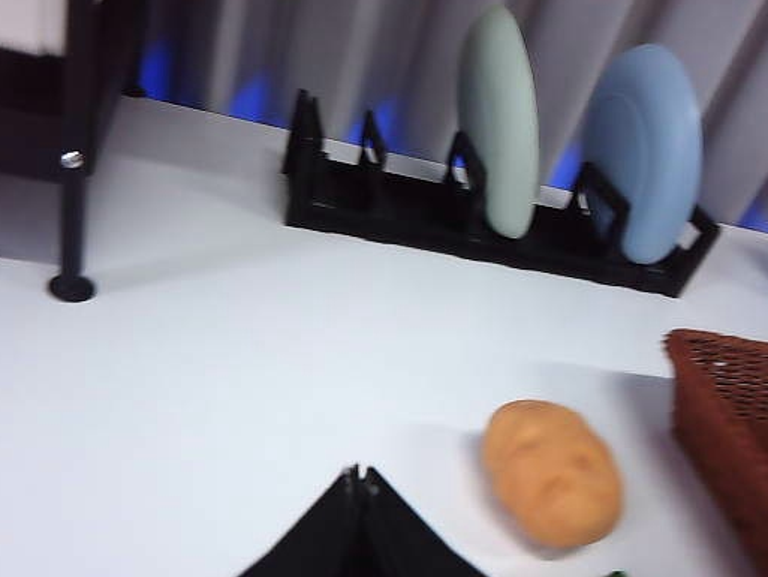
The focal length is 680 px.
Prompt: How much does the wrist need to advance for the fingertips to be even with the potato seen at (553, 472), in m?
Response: 0.183

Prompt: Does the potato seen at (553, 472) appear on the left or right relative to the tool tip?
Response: right

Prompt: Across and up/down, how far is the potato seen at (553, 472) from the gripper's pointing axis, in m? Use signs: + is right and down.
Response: 0.097, 0.104

